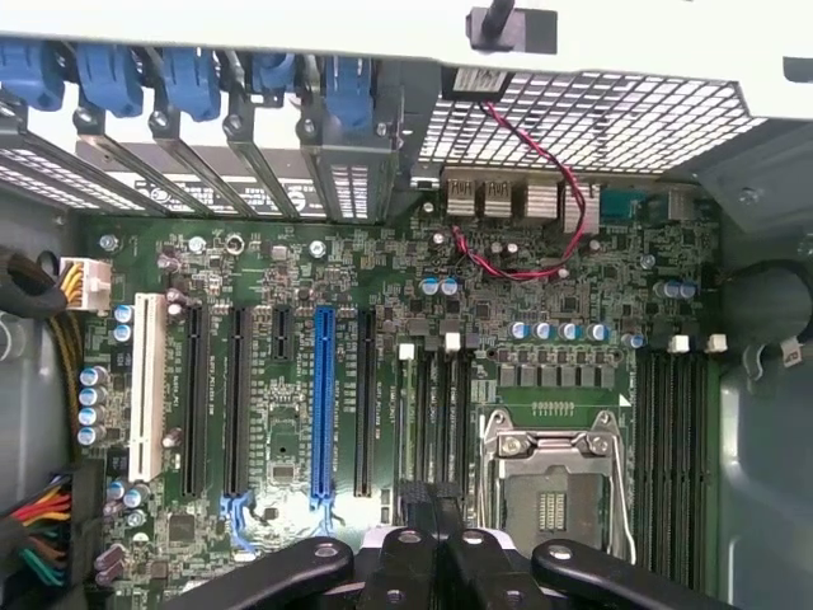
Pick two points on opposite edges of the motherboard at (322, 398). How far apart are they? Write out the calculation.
True span ≈ 27.1 cm
Edge pixels: (96, 414), (638, 376)
Apparent span = √((638 − 96)² + (414 − 376)²) = 543 px
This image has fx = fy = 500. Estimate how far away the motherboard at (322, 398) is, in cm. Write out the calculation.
Depth = focal length × true span ÷ apparent span = 500 × 27.1 ÷ 543 = 25.0 cm
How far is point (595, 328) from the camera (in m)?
0.252
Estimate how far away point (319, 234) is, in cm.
25.0
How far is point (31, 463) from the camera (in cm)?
21.4
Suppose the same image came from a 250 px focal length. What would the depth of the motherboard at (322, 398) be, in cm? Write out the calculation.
Depth = focal length × true span ÷ apparent span = 250 × 27.1 ÷ 543 = 12.5 cm
